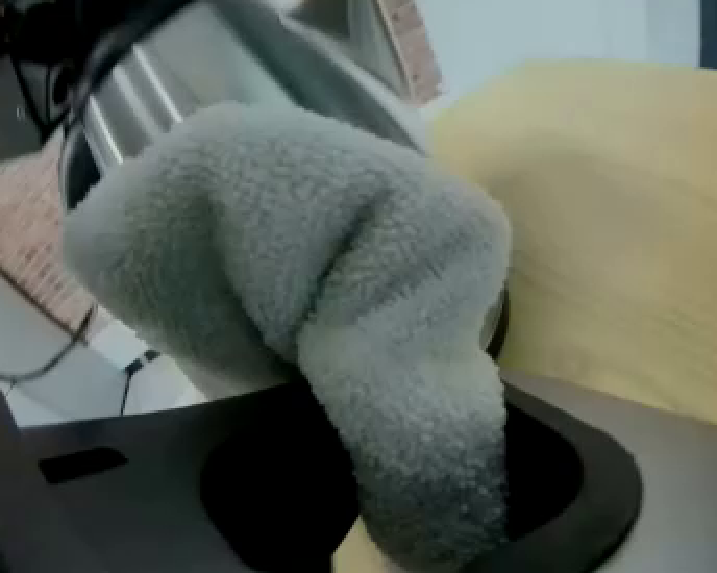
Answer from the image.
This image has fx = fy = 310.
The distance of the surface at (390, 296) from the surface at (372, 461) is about 0.040 meters.
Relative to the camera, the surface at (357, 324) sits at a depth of 0.074 meters.
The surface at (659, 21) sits 0.267 meters from the camera.
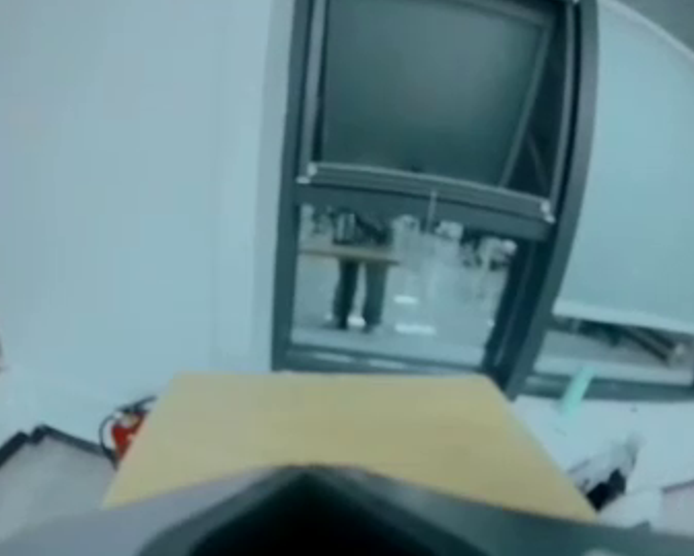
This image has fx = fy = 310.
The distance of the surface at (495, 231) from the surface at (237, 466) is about 0.943 meters.
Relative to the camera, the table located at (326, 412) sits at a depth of 0.440 meters.
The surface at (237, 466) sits 0.317 meters from the camera.
